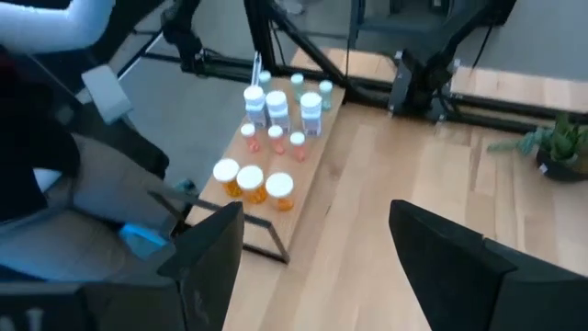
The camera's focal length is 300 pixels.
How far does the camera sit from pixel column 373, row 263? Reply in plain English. The z-distance from the camera to pixel column 373, row 263 is 51.3 centimeters.
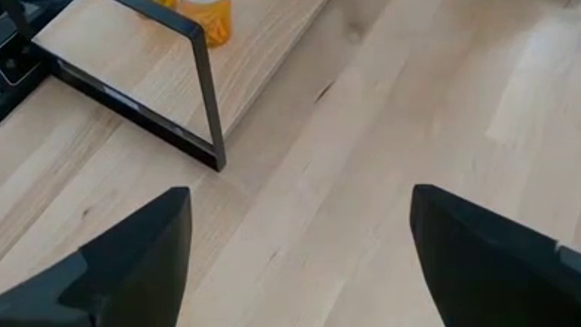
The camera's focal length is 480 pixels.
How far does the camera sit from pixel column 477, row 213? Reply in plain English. The z-distance from the camera to pixel column 477, row 213 is 9.3 centimeters.
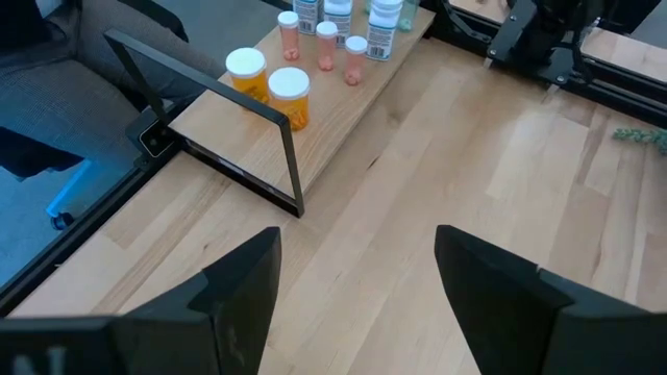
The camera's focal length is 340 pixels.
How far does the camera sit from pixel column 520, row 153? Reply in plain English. The z-distance from the camera to pixel column 520, row 153 is 47.2 centimeters.
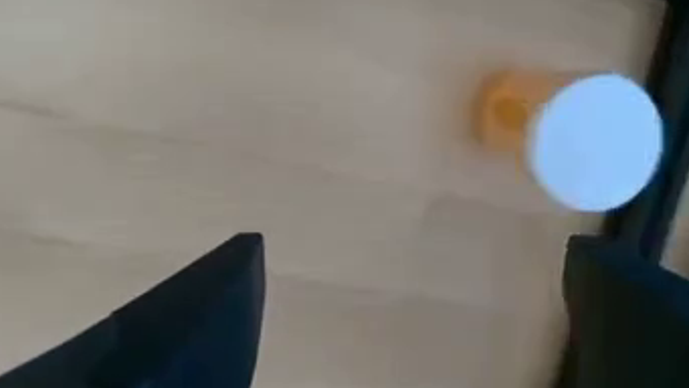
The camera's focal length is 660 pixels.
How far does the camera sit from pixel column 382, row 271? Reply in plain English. The z-distance from the camera to pixel column 382, row 271 is 27.8 centimeters.
